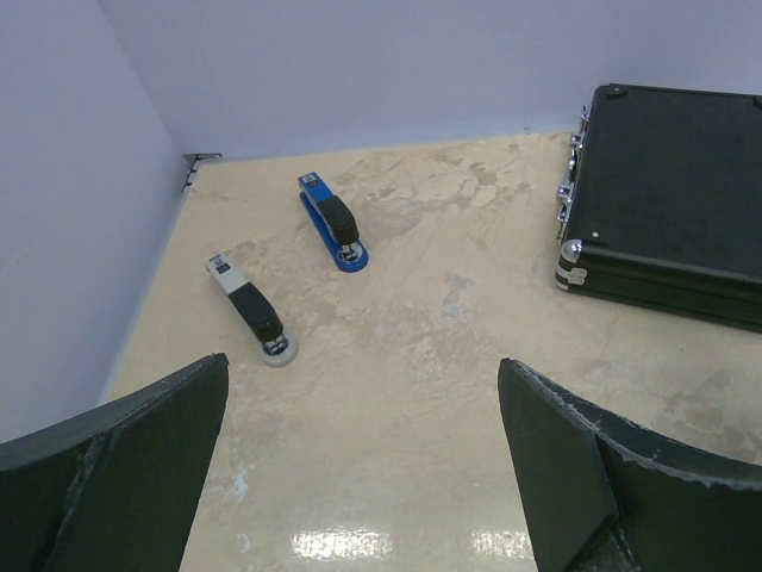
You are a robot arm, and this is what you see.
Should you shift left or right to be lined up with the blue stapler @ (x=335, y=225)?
left
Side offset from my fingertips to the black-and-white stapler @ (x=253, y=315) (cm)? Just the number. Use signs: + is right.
-11.2
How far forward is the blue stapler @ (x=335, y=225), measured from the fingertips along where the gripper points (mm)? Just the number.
287
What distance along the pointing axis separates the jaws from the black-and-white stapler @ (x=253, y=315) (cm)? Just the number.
18.1
